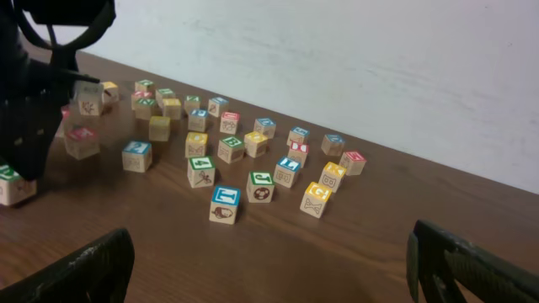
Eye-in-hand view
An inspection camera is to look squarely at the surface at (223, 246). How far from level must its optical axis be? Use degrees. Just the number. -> 90
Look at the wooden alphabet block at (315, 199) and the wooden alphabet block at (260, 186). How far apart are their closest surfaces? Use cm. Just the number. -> 4.0
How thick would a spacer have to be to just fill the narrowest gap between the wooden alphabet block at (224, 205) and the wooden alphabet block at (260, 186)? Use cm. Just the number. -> 2.7
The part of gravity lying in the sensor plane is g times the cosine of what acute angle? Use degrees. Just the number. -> 30
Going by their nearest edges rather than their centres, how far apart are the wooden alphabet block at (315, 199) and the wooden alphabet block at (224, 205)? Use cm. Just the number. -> 8.8
